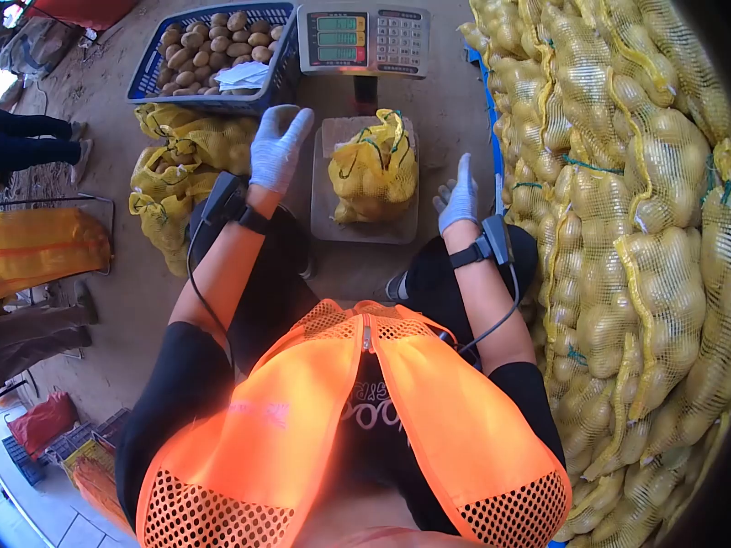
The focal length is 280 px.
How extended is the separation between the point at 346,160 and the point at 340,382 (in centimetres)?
32.9

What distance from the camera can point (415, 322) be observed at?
33.9cm

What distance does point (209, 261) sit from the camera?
0.324 metres

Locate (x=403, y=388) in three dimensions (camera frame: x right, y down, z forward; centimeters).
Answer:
(3.7, 10.6, 24.3)

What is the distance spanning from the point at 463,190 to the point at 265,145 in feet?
0.953

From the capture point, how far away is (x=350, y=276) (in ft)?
3.112

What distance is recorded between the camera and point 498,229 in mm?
360

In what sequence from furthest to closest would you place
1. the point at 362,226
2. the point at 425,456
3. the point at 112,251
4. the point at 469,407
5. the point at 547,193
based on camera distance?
the point at 112,251
the point at 362,226
the point at 547,193
the point at 469,407
the point at 425,456

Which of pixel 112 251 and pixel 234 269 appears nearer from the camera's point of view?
pixel 234 269

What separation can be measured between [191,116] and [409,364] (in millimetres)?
852

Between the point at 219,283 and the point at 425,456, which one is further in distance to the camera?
the point at 219,283

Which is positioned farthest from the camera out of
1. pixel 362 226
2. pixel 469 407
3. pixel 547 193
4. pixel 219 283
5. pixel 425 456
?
pixel 362 226

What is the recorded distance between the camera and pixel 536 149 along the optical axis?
45.3cm

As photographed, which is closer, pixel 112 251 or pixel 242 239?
pixel 242 239

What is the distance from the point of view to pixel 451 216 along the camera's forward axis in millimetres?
411

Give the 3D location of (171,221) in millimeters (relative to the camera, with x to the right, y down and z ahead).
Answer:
(-534, -146, 637)

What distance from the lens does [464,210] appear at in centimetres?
39.8

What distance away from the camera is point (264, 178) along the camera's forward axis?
324 mm

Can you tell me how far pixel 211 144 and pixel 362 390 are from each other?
0.688 m

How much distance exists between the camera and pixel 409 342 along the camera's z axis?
301 millimetres

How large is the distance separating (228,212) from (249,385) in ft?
0.694

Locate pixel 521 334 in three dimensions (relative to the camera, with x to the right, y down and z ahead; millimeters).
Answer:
(240, 92, 376)

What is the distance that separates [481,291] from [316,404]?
28.8 cm
